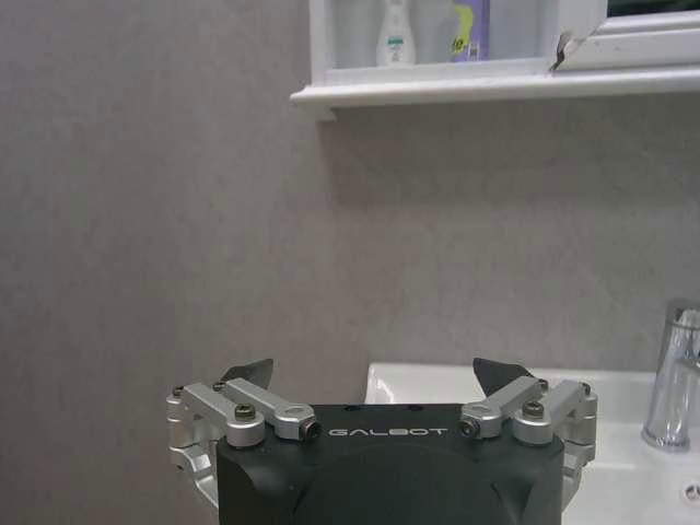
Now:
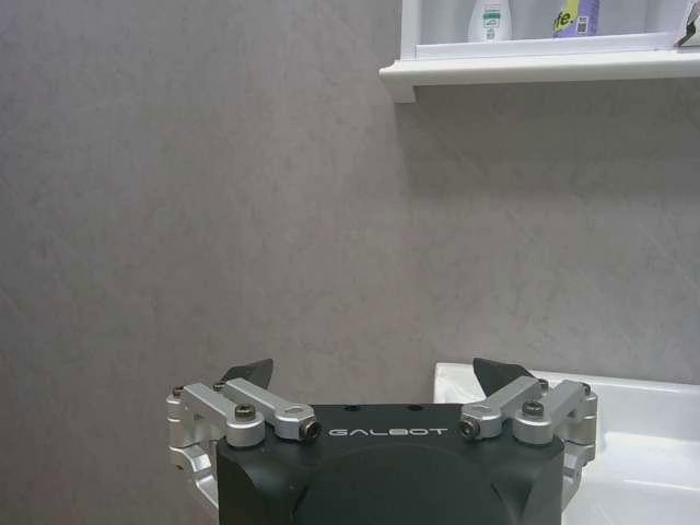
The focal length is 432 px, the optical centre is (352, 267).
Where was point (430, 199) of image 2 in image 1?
[355, 210]
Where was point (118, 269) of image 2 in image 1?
[61, 287]
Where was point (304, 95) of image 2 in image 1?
[233, 115]
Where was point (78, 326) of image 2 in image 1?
[23, 344]
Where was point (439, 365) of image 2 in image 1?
[372, 366]
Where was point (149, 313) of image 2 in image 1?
[94, 328]
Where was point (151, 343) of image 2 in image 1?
[98, 358]
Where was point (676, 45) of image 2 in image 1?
[551, 69]
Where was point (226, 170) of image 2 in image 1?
[163, 187]
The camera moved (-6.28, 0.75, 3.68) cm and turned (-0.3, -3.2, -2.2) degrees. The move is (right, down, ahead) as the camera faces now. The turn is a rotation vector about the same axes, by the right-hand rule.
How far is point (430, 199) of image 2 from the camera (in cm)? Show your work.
Same point in image 1: (355, 210)
Lens distortion: small
Without the rotation = (355, 210) rotated by (0.3, 3.2, 2.2) degrees = (381, 208)
Disparity in x = 381 - 430 = -49 px
Pixels from centre = 381 - 352 = 29 px
Depth = (focal length * move right - pixels from centre * move ahead) / disparity = (432 * (-6.28) - 29 * 3.68) / (-49) = (-2712.96 - 106.72) / (-49) = -2819.68 / (-49) = 57.5 cm
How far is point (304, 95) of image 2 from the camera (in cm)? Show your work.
Same point in image 1: (233, 115)
Lens distortion: small
Without the rotation = (233, 115) rotated by (0.3, 3.2, 2.2) degrees = (264, 111)
Disparity in x = 264 - 304 = -40 px
Pixels from centre = 264 - 352 = -88 px
Depth = (focal length * move right - pixels from centre * move ahead) / disparity = (432 * (-6.28) - (-88) * 3.68) / (-40) = (-2712.96 - (-323.84)) / (-40) = -2389.12 / (-40) = 59.7 cm
